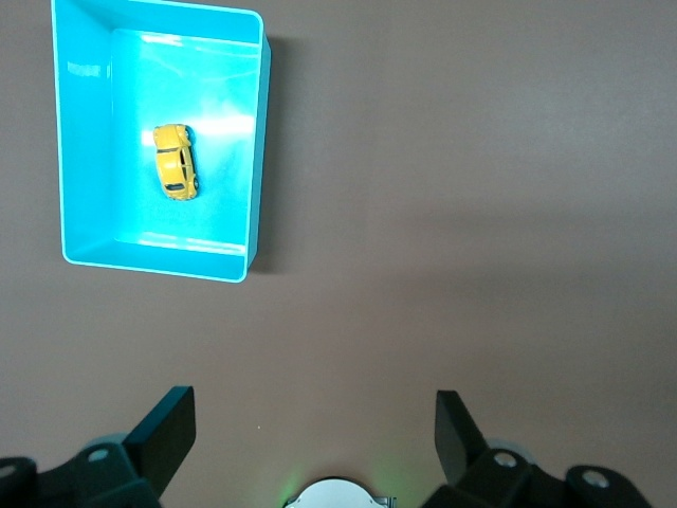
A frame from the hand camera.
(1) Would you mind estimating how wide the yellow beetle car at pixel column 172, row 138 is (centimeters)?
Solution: I'd say 5 cm.
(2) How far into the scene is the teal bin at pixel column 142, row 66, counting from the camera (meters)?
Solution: Depth: 0.57 m.
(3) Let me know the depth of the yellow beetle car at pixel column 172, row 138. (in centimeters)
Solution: Approximately 56 cm.
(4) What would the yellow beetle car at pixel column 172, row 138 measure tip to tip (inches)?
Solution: I make the yellow beetle car at pixel column 172, row 138 about 4 in.
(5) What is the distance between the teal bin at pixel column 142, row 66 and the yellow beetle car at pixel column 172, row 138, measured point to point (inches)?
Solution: About 4 in apart.
